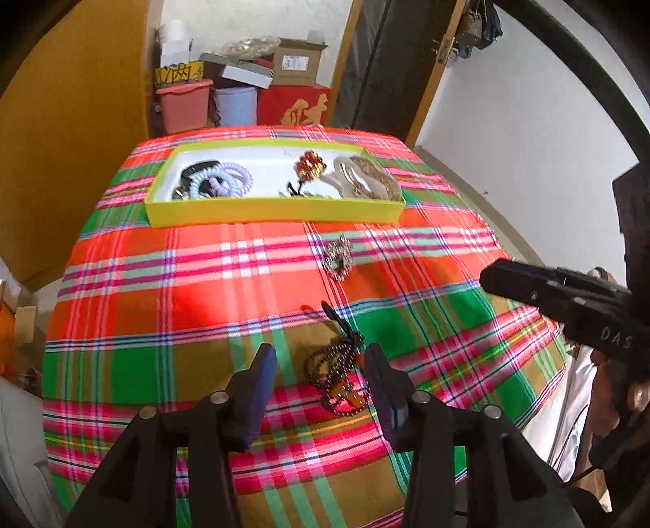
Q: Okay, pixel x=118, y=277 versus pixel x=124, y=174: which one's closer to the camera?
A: Pixel x=118, y=277 is nearer.
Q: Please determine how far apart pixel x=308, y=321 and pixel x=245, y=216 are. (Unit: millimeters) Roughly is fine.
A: It's about 124 mm.
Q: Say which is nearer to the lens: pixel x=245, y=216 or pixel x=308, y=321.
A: Pixel x=308, y=321 is closer to the camera.
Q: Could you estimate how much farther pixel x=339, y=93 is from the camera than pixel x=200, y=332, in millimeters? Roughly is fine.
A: 1246 mm farther.
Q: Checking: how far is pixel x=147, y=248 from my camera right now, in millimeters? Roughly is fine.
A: Maybe 197 mm.
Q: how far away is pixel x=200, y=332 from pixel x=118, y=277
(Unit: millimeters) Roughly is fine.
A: They're about 105 mm apart.
